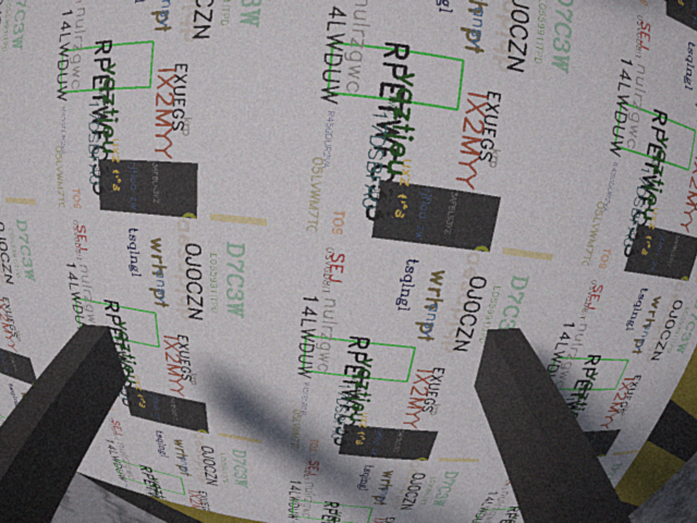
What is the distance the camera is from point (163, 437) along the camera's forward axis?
0.421 ft

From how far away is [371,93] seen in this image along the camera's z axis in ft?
0.290

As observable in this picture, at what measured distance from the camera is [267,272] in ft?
0.342

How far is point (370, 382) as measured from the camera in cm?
11.6

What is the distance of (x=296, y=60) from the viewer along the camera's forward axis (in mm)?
86

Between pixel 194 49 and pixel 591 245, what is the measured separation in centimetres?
11.4

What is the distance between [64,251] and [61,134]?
0.116ft

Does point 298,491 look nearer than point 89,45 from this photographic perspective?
No

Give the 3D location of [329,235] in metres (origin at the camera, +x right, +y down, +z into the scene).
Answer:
(-0.005, -0.006, 0.100)

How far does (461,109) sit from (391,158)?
0.067 feet

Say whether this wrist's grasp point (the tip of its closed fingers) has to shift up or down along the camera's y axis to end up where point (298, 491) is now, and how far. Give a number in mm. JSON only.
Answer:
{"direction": "down", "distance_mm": 61}

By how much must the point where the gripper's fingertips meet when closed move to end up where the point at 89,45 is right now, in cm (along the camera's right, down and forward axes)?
(-5.4, -8.1, -1.2)

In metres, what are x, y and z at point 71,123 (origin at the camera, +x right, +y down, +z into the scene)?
(-0.076, -0.038, 0.091)

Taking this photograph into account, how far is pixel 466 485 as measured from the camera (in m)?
0.132

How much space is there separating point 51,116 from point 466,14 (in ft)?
0.368

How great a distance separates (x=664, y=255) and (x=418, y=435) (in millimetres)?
95

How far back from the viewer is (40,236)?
0.336 ft

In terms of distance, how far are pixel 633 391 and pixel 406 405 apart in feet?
0.273

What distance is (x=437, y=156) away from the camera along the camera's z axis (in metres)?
0.093

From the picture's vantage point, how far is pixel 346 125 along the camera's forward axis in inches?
3.58

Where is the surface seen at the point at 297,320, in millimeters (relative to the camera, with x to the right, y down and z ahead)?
(-14, 16, 109)
